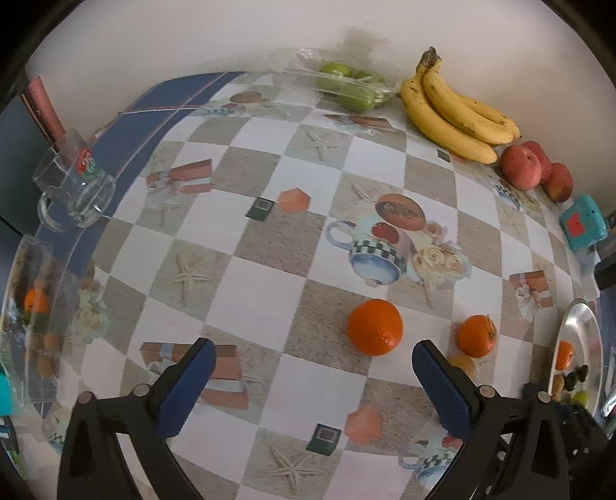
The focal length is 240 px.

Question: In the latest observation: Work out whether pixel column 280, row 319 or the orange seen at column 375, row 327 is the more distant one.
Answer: pixel column 280, row 319

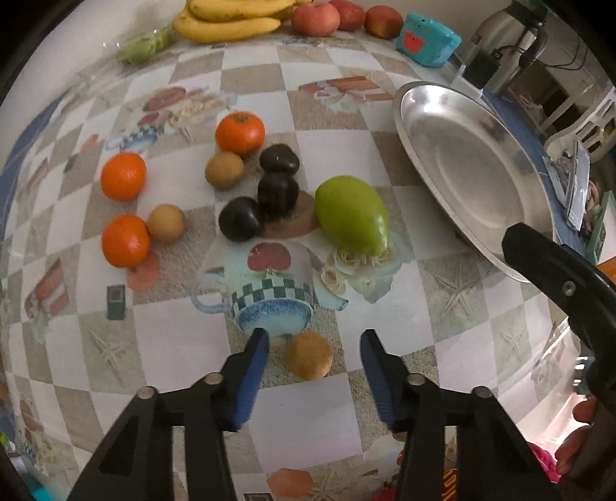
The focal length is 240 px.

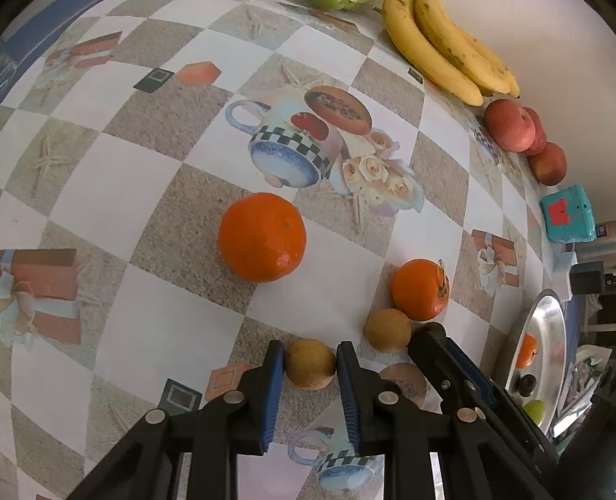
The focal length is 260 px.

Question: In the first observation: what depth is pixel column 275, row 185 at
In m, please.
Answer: 0.218 meters

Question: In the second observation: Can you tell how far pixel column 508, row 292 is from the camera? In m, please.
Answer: 0.166 meters

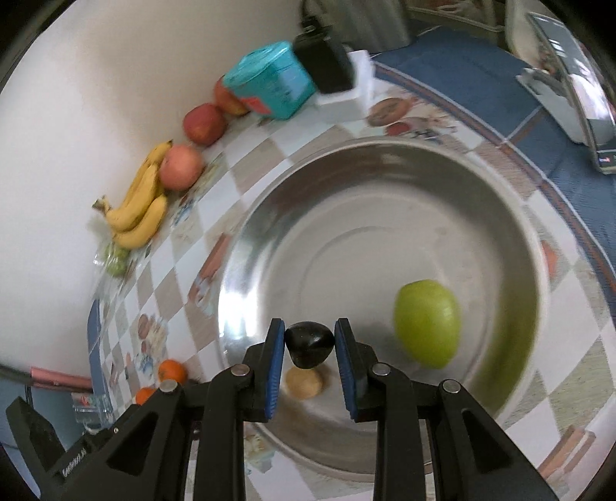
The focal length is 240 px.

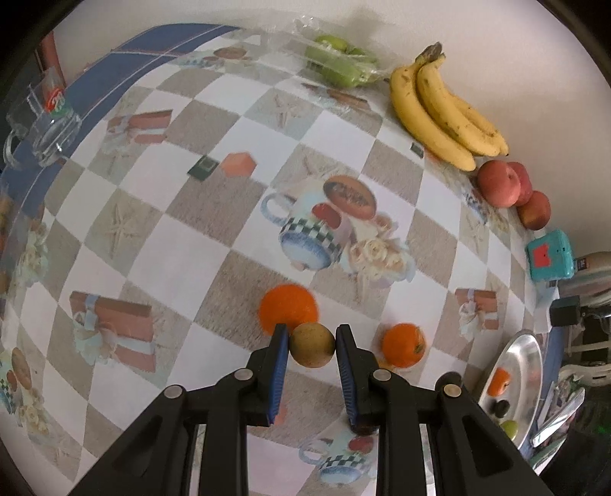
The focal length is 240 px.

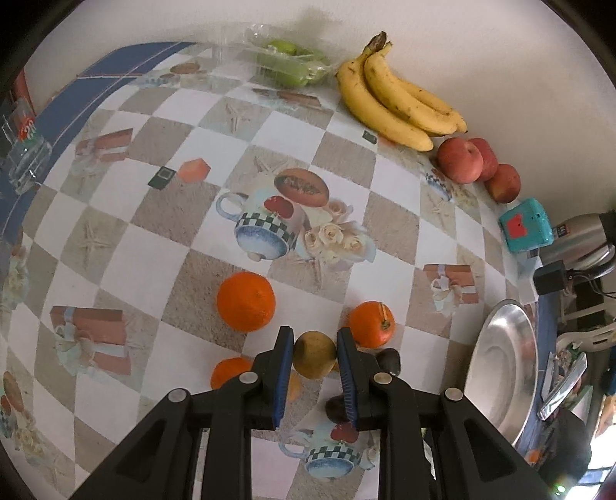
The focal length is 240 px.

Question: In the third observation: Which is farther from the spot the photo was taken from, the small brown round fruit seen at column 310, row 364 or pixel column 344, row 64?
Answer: pixel column 344, row 64

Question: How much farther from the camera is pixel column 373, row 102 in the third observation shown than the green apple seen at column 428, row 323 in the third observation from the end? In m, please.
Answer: 0.075 meters

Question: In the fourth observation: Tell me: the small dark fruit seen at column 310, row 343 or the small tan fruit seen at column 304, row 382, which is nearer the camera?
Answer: the small dark fruit

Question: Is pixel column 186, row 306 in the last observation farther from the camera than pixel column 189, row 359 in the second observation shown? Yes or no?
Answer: yes

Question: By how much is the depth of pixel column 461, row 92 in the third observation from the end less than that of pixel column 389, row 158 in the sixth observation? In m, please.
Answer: 0.104 meters

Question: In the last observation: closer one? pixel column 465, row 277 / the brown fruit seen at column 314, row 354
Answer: the brown fruit seen at column 314, row 354

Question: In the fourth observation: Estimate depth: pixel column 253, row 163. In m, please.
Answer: 0.255 meters

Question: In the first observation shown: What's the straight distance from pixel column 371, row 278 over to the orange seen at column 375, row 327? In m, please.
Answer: 0.055 meters

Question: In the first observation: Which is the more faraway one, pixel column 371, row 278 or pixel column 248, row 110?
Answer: pixel column 248, row 110

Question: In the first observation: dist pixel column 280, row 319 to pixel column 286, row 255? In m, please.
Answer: 0.052 meters

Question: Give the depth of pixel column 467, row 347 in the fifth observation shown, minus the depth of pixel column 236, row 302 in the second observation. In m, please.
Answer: 0.070 meters

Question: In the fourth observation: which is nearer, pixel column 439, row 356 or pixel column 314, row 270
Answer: pixel column 439, row 356

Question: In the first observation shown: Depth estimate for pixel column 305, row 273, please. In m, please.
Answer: 0.189 meters

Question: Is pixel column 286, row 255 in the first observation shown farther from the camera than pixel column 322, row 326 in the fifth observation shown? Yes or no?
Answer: yes

